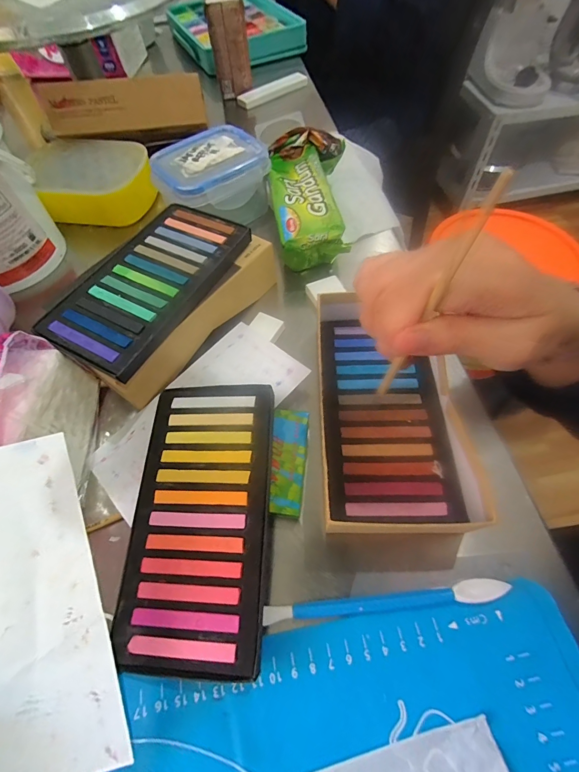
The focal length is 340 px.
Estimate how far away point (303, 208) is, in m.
0.31
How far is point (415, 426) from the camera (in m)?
0.22
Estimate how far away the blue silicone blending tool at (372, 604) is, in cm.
18.7
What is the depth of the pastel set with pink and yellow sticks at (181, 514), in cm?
20.3
